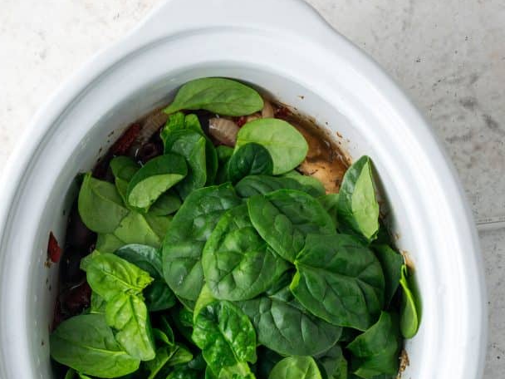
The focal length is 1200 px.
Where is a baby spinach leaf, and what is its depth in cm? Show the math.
Pixel: (193, 238)
Edge pixels: (173, 291), (213, 185)
Size in pixels = sqrt((213 - 173)^2 + (291 - 185)^2) = 113 px
Real size ≈ 5.9 cm
Distance from the camera = focal length * real size / size in pixels = 1200 * 5.9 / 113 = 62.7 cm
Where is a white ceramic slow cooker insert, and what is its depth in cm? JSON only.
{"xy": [28, 295], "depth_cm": 62.3}
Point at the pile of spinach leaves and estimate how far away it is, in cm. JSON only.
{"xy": [233, 308], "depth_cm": 61.2}
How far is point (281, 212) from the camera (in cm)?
61.6
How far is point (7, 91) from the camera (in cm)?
77.2
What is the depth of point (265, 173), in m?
0.662
